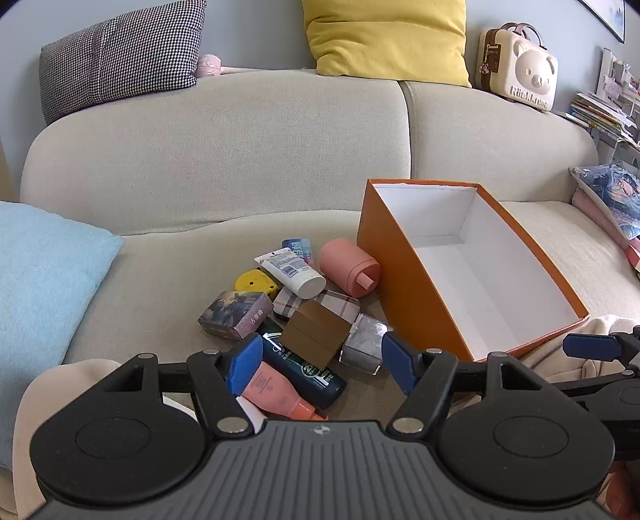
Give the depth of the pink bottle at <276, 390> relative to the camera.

0.285 metres

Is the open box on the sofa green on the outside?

No, it's orange outside.

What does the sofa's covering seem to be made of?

Woven fabric

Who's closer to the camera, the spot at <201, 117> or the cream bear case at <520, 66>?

the spot at <201, 117>

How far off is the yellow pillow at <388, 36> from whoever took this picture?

0.512 metres

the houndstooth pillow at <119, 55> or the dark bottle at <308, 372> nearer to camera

the dark bottle

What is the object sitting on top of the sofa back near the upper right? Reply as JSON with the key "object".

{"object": "cream bag with a bear face"}

